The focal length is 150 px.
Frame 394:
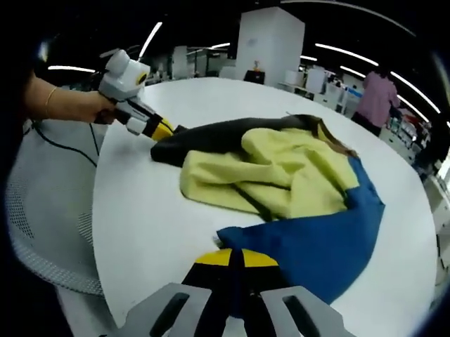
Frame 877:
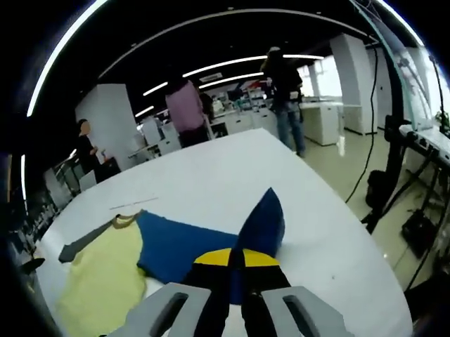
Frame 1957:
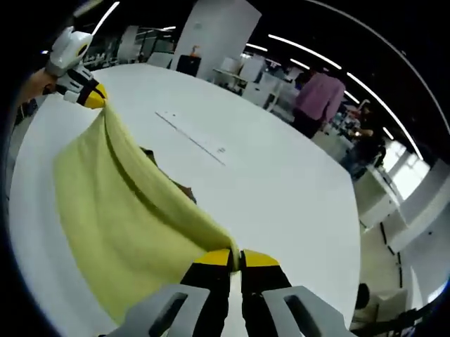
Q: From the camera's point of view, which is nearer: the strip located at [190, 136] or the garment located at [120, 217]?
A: The garment
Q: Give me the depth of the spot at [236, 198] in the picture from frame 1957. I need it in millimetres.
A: About 268 millimeters
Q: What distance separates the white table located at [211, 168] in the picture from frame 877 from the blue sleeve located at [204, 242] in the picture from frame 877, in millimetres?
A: About 316 millimeters
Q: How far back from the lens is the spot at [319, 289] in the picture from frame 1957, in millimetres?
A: About 181 millimeters
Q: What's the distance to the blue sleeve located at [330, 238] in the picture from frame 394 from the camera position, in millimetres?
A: About 114 millimeters
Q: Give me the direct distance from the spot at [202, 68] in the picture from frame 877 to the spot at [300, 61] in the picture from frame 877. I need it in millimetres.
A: About 3395 millimeters
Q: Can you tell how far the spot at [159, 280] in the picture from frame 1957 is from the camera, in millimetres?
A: About 111 millimeters
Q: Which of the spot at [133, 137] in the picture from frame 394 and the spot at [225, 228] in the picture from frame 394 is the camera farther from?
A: The spot at [133, 137] in the picture from frame 394
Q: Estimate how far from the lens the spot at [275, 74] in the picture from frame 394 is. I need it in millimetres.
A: About 2280 millimeters
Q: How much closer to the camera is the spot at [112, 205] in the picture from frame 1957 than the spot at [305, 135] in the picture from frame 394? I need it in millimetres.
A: 184 millimeters
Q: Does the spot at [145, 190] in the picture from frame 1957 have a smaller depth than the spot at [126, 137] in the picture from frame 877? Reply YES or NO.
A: YES
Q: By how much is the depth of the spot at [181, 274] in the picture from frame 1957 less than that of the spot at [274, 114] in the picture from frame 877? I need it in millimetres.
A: 1929 millimeters
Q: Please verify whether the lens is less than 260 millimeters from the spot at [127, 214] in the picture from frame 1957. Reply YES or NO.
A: YES
